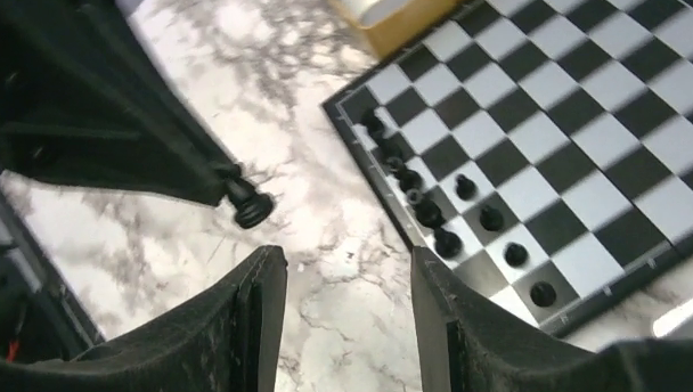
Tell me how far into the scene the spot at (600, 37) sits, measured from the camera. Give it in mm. 368 mm
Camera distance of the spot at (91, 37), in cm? 17.2 cm
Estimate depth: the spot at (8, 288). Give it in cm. 56.9 cm
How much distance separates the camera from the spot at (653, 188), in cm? 31.3 cm
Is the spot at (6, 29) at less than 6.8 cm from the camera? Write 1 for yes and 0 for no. 0
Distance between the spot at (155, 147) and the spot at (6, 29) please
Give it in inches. 2.3 in
